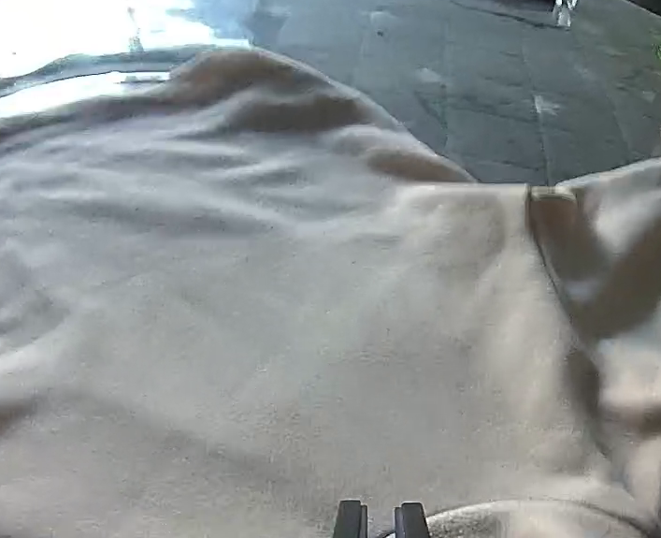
Q: How much distance separates the camera from the spot at (210, 347)?
A: approx. 22.2 cm
Q: Work out which of the worktop near (469, 67) and the spot at (366, 308) is closer to the camera.
A: the spot at (366, 308)
Q: what depth is the spot at (655, 435) at
A: approx. 19.5 cm
